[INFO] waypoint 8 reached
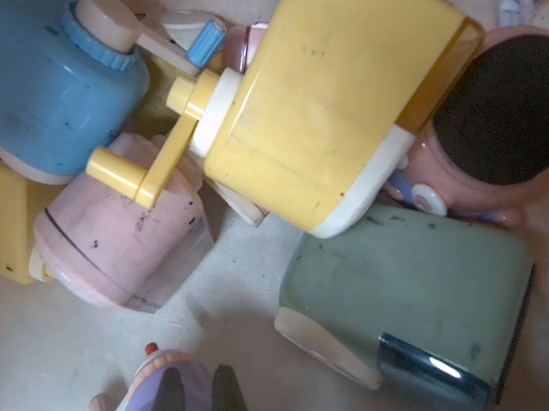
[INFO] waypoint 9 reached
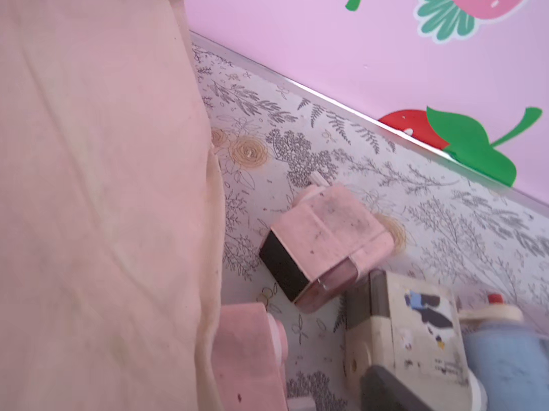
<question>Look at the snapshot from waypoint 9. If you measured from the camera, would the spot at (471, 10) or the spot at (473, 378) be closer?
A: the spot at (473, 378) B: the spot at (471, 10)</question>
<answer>A</answer>
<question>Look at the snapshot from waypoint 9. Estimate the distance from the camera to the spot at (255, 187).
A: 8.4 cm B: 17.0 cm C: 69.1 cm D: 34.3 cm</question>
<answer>D</answer>
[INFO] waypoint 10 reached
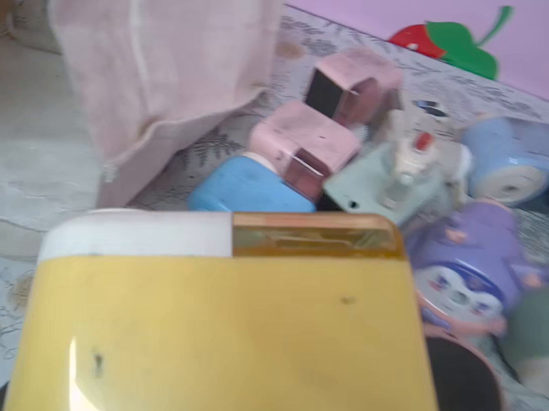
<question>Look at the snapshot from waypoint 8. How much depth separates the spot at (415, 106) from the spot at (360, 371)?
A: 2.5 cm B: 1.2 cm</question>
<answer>A</answer>
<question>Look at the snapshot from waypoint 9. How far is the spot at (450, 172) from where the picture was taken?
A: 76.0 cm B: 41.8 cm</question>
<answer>B</answer>
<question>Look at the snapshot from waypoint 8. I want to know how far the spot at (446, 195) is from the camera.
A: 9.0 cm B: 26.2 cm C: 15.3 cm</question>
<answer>C</answer>
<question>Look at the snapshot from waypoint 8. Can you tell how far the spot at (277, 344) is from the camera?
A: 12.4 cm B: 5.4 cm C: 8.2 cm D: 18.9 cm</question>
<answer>D</answer>
